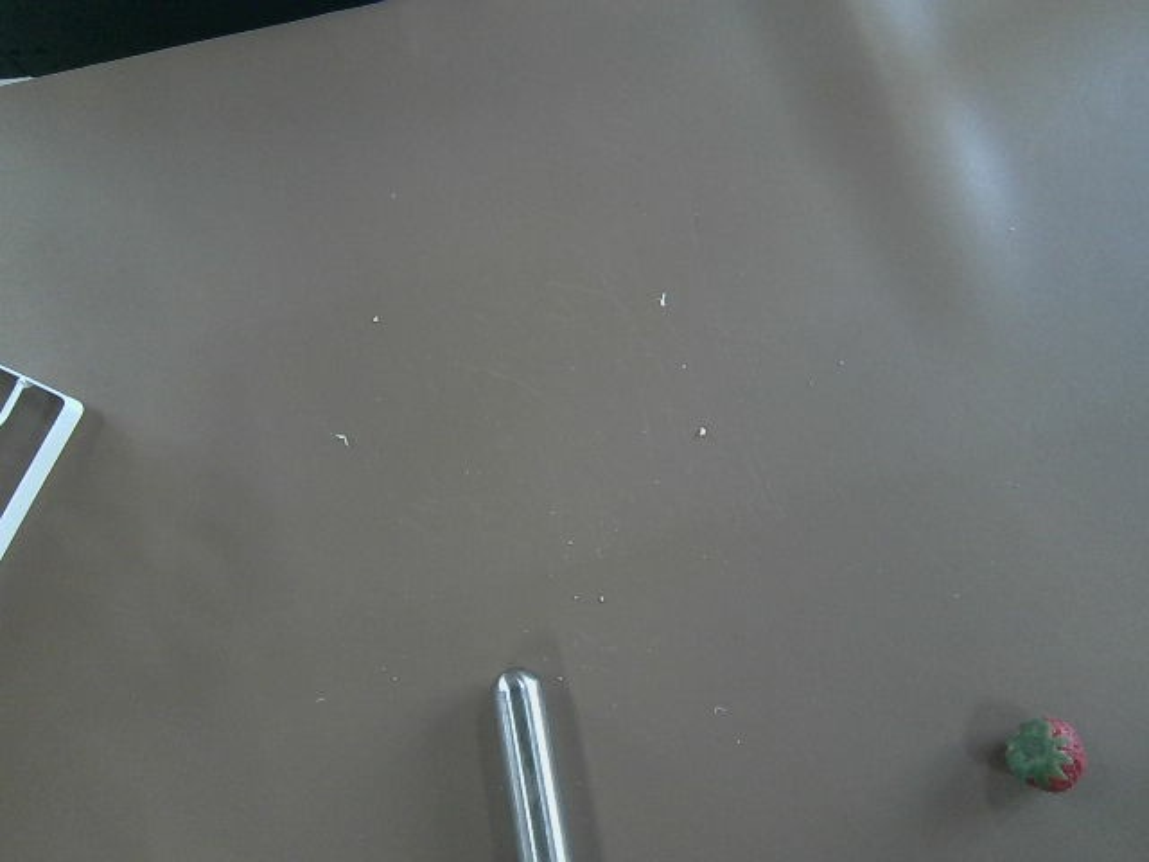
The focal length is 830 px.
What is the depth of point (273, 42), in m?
0.452
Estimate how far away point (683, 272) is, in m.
0.434
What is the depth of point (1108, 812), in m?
0.390
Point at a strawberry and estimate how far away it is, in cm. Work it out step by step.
Location: (1047, 758)
Opposite edges: (1027, 783), (1067, 724)
Size in pixels = sqrt((1067 - 1027)^2 + (783 - 724)^2) = 71 px
Real size ≈ 3.2 cm
Distance = focal length * real size / size in pixels = 830 * 3.2 / 71 = 37.4 cm
